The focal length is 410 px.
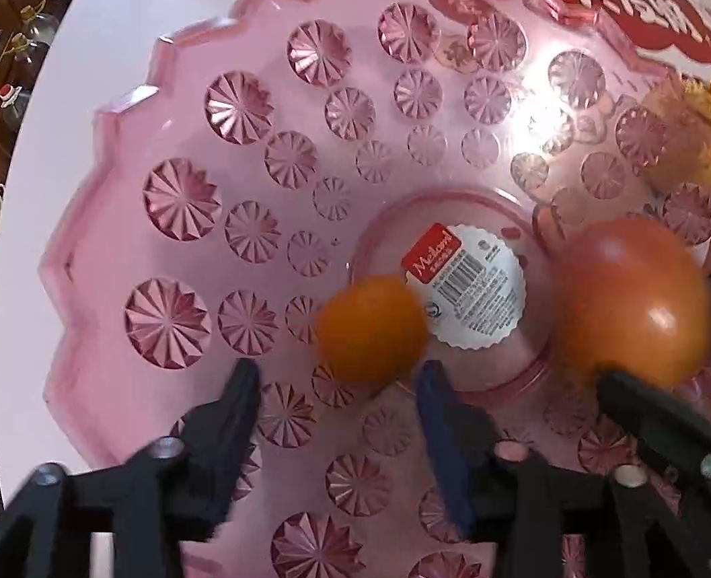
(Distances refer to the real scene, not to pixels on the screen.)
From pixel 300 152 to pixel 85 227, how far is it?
89 mm

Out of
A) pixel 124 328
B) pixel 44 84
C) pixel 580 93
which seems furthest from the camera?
pixel 44 84

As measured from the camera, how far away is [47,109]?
19.1 cm

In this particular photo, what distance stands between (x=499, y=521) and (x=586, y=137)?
17.5 cm

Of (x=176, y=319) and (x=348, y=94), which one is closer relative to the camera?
(x=176, y=319)

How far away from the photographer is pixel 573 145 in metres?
0.17

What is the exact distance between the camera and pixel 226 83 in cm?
13.6

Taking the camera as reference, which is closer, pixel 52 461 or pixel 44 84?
pixel 52 461

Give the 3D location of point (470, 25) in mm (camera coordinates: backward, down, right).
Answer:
(-158, -121, 55)

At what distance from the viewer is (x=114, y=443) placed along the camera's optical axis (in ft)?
0.30

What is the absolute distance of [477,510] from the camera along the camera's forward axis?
0.07m

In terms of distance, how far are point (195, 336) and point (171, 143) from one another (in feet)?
0.22

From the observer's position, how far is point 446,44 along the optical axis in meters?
0.16

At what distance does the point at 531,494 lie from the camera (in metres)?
0.07

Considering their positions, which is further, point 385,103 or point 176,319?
point 385,103

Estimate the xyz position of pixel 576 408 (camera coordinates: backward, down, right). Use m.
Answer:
(-0.150, 0.050, 0.092)

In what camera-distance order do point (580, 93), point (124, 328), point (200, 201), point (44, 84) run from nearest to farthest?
point (124, 328)
point (200, 201)
point (580, 93)
point (44, 84)

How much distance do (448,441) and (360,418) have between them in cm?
6.5

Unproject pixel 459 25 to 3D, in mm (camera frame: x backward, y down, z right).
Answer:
(-159, -120, 50)

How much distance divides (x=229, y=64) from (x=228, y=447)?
13.2 cm

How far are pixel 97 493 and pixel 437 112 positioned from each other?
7.41 inches

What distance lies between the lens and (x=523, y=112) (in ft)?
0.57

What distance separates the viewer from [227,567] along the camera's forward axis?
0.09 meters
